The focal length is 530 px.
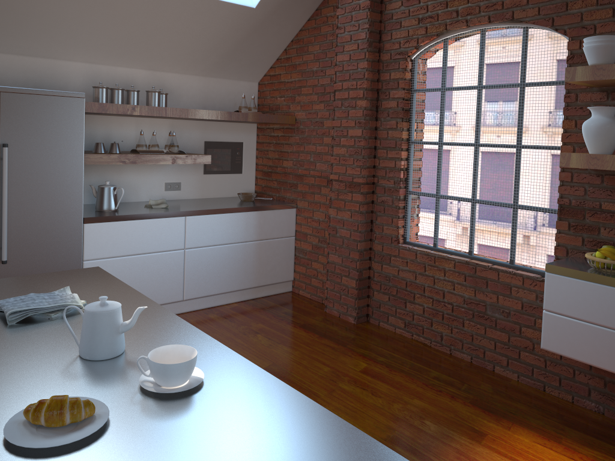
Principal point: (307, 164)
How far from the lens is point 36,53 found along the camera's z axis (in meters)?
4.19

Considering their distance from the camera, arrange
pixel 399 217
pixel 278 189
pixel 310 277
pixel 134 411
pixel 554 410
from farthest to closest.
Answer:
1. pixel 278 189
2. pixel 310 277
3. pixel 399 217
4. pixel 554 410
5. pixel 134 411

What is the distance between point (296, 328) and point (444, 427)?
5.27 feet

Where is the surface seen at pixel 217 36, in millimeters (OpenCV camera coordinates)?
(-807, -1143, 4747)

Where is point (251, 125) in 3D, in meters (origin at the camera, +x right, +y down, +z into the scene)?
(-0.59, -0.40, 5.58)

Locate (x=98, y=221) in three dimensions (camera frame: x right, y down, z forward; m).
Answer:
(-1.55, 0.43, 3.91)

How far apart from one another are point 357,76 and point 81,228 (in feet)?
7.87

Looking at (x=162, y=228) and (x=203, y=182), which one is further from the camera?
(x=203, y=182)

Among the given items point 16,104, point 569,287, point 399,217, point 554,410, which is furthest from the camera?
point 399,217

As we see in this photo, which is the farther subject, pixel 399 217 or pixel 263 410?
pixel 399 217

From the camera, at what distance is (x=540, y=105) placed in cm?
674

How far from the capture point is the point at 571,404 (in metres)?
3.11

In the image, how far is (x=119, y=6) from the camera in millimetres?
4056

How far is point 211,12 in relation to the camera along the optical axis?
445 centimetres

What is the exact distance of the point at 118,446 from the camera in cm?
101

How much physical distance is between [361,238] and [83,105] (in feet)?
7.68

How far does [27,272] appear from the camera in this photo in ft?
11.9

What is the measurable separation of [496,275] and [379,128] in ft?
4.83

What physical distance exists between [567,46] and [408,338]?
2358mm

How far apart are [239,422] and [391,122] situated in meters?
3.30

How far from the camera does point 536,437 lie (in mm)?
2742

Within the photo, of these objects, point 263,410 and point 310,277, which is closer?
point 263,410

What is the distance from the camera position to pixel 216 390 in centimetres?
125
